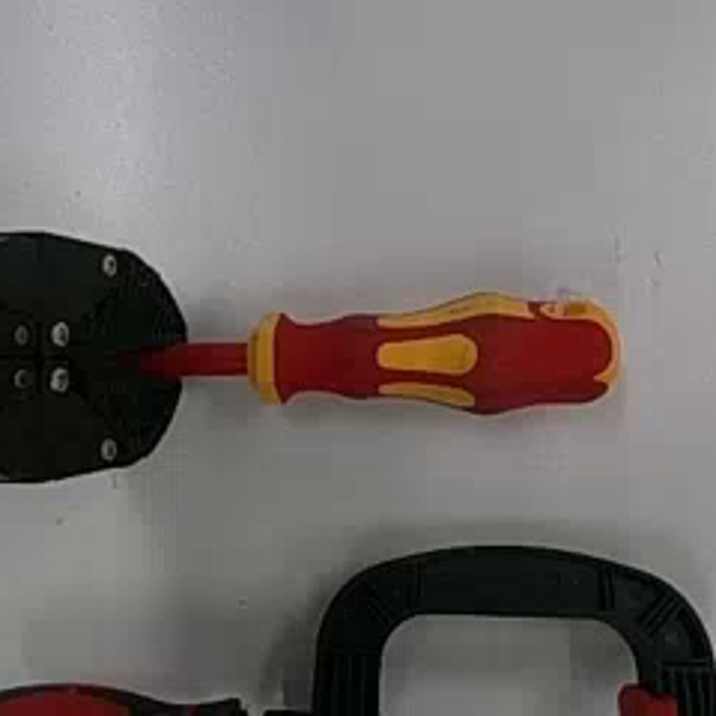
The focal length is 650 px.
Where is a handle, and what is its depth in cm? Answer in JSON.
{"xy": [490, 353], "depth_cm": 14.9}
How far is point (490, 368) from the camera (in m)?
0.15
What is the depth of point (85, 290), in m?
0.14
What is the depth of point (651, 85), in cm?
18.2
